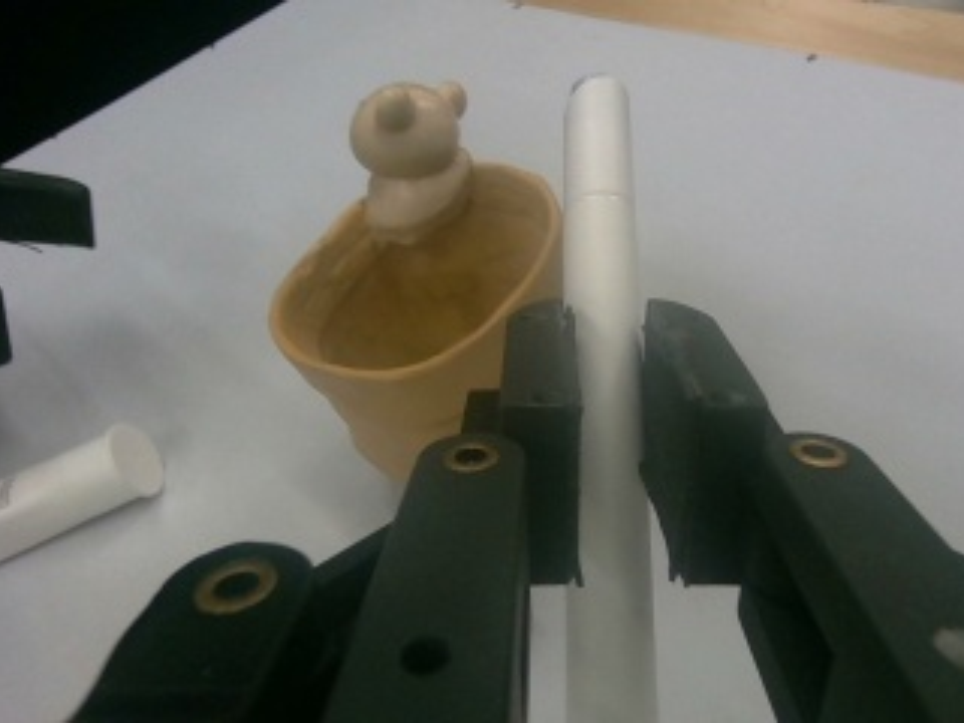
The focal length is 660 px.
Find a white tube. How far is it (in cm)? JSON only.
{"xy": [4, 519], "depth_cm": 20.8}
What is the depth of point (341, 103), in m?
0.384
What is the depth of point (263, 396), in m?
0.248
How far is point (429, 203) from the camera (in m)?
0.171
